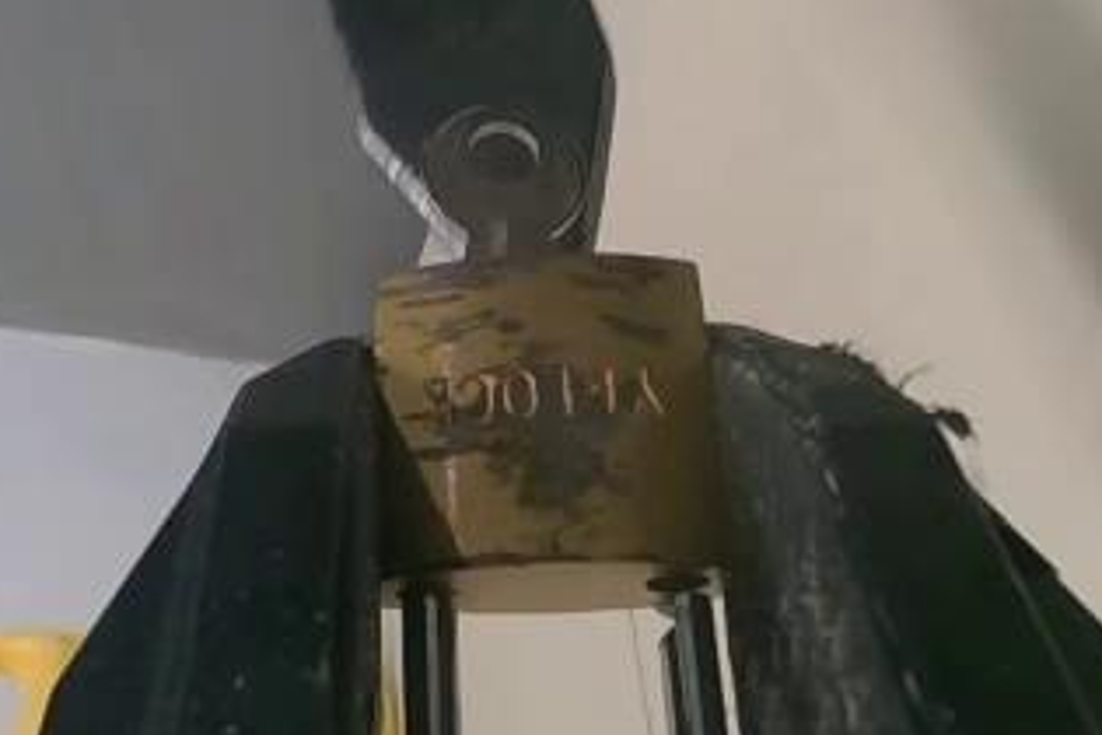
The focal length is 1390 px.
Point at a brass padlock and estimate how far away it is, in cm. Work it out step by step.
Position in the image: (544, 383)
Edges: (403, 437), (711, 427)
Size in pixels = √((711 - 403)² + (437 - 427)²) = 308 px
Actual size ≈ 2.1 cm
Distance from the camera = focal length × actual size / size in pixels = 1390 × 2.1 / 308 = 9.5 cm
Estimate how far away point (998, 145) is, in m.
0.241
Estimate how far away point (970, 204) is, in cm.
24.7
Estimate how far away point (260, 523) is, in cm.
7.3
